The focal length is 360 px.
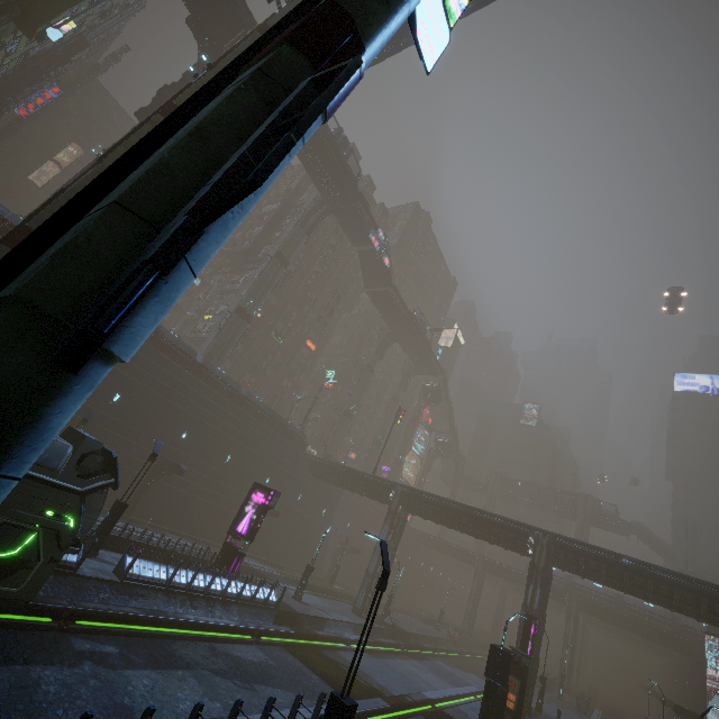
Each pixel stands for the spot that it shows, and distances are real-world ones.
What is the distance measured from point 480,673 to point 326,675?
3198cm

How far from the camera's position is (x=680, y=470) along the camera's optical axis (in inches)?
2953

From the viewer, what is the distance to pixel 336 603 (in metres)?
33.7

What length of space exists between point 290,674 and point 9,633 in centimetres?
1188

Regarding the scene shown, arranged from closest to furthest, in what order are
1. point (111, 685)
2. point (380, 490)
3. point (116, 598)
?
point (111, 685), point (116, 598), point (380, 490)

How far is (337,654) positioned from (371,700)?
26.2 ft

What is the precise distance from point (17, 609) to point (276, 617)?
15186 millimetres

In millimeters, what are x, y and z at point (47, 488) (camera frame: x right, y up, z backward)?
(-9383, -3872, -10820)

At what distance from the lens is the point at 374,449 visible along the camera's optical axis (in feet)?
209

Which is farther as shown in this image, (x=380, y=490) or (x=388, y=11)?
(x=380, y=490)

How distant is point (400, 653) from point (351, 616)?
18.4 feet

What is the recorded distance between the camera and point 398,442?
79.9 metres

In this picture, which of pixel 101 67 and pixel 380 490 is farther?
pixel 101 67

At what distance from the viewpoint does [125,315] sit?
7.73 ft

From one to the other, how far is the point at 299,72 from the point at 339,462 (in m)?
50.6

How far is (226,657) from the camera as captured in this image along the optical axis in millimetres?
15953

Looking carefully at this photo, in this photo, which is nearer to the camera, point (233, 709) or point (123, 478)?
point (233, 709)

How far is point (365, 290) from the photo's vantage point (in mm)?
55812

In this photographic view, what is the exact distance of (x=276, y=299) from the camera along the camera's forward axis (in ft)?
175

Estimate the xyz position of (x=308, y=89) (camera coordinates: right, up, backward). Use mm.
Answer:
(-492, 2601, -3461)

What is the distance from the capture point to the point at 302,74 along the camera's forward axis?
366 centimetres

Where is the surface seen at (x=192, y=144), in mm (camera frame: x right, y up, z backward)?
(-1362, 1757, -2936)

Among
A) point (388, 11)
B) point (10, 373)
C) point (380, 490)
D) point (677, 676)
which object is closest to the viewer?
point (10, 373)
